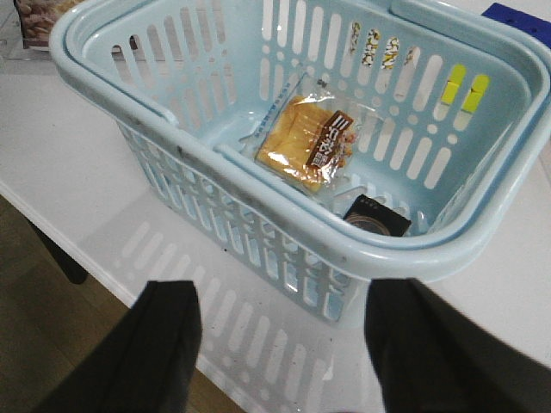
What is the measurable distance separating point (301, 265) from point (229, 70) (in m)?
0.257

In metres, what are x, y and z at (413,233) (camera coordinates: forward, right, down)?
(0.412, 0.137, 0.036)

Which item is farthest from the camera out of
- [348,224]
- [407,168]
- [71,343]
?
[71,343]

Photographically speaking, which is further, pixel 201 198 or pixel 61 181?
pixel 61 181

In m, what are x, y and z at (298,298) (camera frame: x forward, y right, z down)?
(0.359, 0.022, 0.087)

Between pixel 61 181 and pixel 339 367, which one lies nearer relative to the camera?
pixel 339 367

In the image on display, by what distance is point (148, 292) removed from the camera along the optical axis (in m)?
0.104

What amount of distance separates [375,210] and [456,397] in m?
0.328

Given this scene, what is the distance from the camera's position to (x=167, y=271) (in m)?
0.396

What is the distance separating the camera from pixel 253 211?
22.9 cm

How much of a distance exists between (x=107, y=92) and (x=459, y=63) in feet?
0.833

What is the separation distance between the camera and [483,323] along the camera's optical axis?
0.368m

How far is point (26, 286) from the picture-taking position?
49.79 inches

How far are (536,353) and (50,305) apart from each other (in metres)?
1.243

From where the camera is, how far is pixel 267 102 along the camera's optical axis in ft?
1.624

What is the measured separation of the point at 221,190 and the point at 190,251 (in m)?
0.185

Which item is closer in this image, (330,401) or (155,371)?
(155,371)

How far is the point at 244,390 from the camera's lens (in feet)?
1.106

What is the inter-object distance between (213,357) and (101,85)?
22.6 centimetres

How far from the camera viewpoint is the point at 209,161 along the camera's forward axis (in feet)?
0.743

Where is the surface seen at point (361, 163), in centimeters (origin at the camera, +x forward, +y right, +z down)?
(45.4, 9.5, -3.5)

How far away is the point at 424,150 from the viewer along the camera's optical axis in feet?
1.341

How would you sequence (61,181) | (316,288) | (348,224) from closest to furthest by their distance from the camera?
(348,224), (316,288), (61,181)
